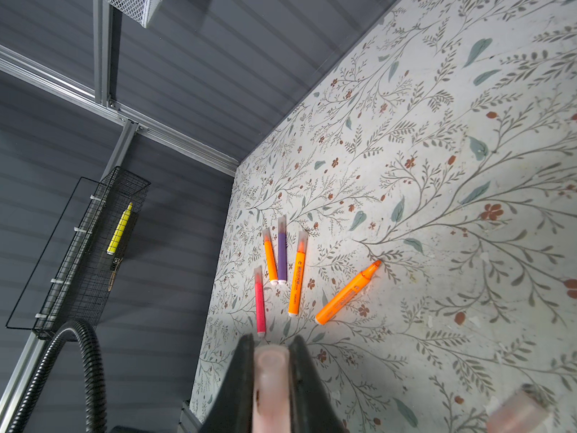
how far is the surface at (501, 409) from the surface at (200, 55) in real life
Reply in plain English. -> Somewhere around 740 mm.
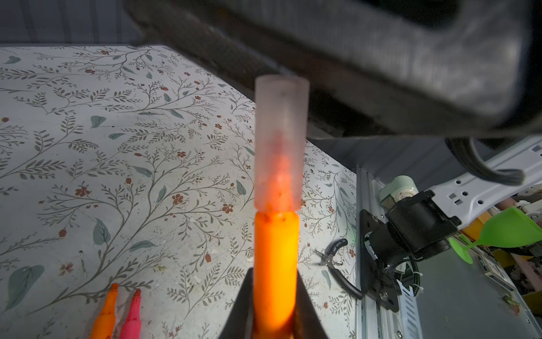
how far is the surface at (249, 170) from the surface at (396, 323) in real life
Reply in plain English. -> Somewhere around 352 mm.
